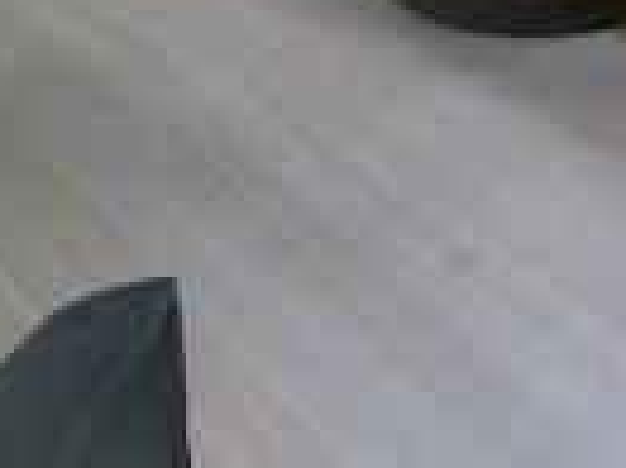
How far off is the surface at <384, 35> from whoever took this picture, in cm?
Looks like 25 cm.
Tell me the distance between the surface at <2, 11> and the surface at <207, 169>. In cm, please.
About 11 cm apart.
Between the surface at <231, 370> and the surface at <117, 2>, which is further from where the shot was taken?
That would be the surface at <117, 2>.
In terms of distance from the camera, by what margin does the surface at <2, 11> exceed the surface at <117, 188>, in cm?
by 7 cm
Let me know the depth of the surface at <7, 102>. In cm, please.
It's about 28 cm away.
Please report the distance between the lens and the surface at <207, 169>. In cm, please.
The depth is 23 cm.
